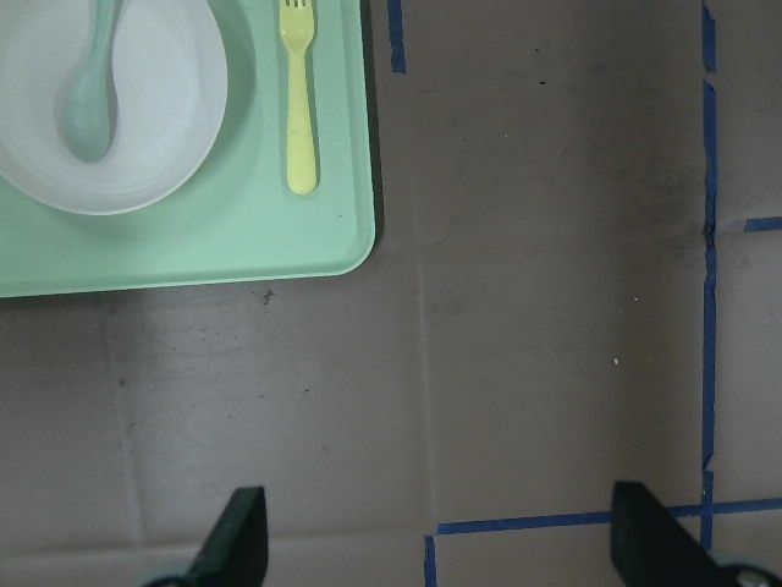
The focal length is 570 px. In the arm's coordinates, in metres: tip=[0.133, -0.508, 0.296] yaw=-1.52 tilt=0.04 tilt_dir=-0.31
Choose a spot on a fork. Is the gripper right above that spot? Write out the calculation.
Fork: pixel (302, 29)
Going straight down, the gripper lands at: (407, 341)
Gap right in the picture: about -0.074 m
Gap up in the picture: about 0.235 m
Picture right, in the arm's axes = (cos(yaw), sin(yaw)) = (cos(-1.52), sin(-1.52)) = (0.051, -0.999)
Picture up, in the arm's axes = (-sin(yaw), cos(yaw)) = (0.999, 0.051)
Move = gap right * picture right + gap up * picture up = -0.074 * (0.051, -0.999) + 0.235 * (0.999, 0.051) = (0.231, 0.086) m
New position = tip + move = (0.133, -0.508) + (0.231, 0.086) = (0.364, -0.422) m
Distance to move = sqrt(0.231^2 + 0.086^2) = 0.246 m
Lined up (within 0.02 m)? 0.246 >= 0.02, so no
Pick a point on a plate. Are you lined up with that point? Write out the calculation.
Plate: pixel (169, 54)
Going straight down, the gripper lands at: (407, 341)
Gap right in the picture: about -0.172 m
Gap up in the picture: about 0.220 m
Picture right, in the arm's axes = (cos(yaw), sin(yaw)) = (cos(-1.52), sin(-1.52)) = (0.051, -0.999)
Picture up, in the arm's axes = (-sin(yaw), cos(yaw)) = (0.999, 0.051)
Move = gap right * picture right + gap up * picture up = -0.172 * (0.051, -0.999) + 0.220 * (0.999, 0.051) = (0.211, 0.183) m
New position = tip + move = (0.133, -0.508) + (0.211, 0.183) = (0.344, -0.325) m
Distance to move = sqrt(0.211^2 + 0.183^2) = 0.279 m
Lined up (within 0.02 m)? 0.279 >= 0.02, so no
